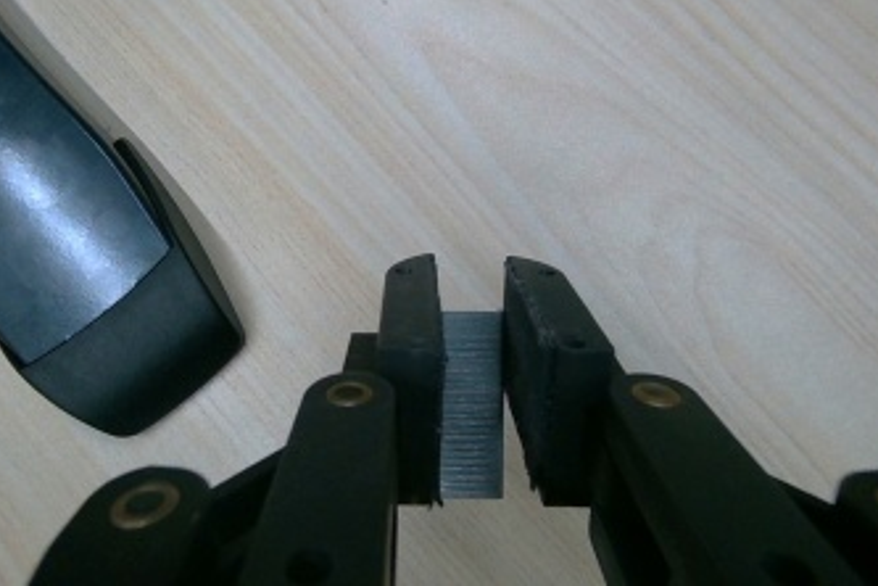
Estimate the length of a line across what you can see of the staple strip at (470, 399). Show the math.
True size ≈ 2.9 cm
Edges: (470, 312), (470, 497)
Size in the image = 497 − 312 = 185 px
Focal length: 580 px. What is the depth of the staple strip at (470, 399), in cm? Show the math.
Depth = focal length × true size / size in the image = 580 × 2.9 / 185 = 9.1 cm
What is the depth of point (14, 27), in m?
0.157
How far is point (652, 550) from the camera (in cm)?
5.9
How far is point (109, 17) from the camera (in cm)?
15.7
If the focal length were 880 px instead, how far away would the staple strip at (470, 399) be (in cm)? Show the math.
Depth = focal length × true size / size in the image = 880 × 2.9 / 185 = 13.8 cm
